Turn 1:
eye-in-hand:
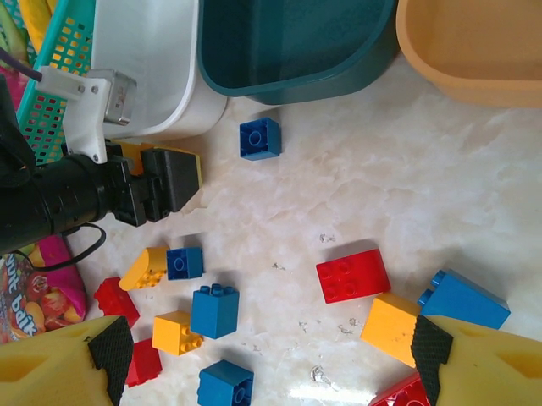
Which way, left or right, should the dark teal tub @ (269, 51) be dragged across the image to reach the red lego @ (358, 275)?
right
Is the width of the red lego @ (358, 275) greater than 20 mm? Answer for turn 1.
yes
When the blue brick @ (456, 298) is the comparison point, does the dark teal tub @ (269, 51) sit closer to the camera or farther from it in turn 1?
farther
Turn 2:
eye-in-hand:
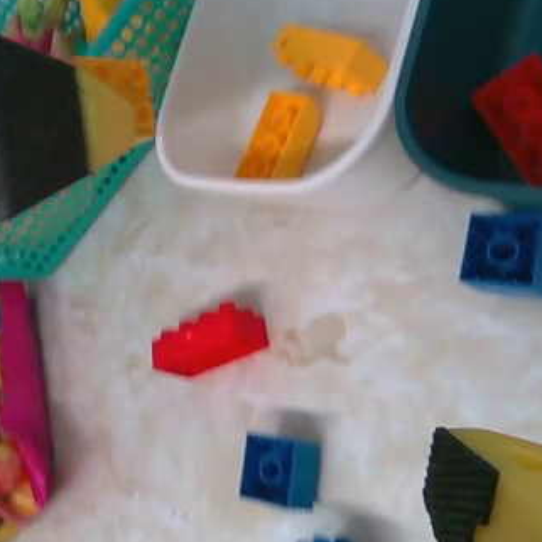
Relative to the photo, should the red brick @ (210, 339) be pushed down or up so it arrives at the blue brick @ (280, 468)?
down
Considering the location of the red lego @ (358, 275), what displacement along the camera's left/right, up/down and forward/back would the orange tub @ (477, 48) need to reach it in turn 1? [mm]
78 mm to the left / 161 mm down / 19 mm forward
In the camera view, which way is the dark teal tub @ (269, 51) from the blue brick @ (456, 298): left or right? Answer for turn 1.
left
